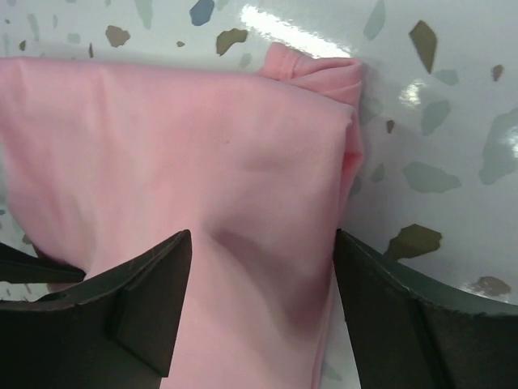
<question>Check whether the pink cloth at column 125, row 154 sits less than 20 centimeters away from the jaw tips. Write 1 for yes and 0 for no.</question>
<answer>1</answer>
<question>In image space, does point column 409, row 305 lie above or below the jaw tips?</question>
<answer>below</answer>
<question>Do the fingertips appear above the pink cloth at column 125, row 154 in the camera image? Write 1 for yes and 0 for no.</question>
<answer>0</answer>
